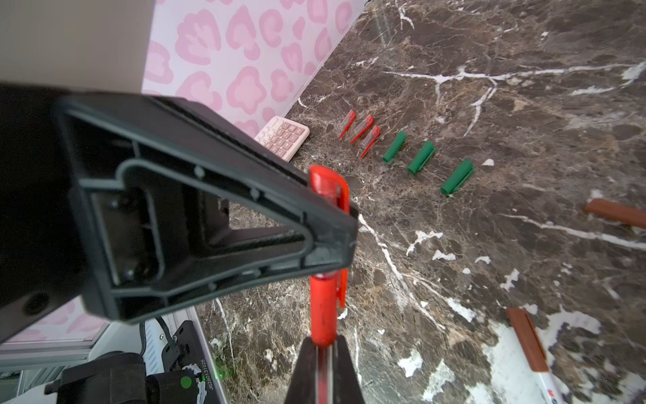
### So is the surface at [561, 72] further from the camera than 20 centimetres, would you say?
Yes.

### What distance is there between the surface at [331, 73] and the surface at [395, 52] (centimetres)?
12.5 centimetres.

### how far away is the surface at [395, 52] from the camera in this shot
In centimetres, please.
39.0 centimetres.

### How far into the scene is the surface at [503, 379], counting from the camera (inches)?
7.3 inches.

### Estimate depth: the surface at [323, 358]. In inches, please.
3.4 inches.

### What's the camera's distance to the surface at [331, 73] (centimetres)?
45.5 centimetres.

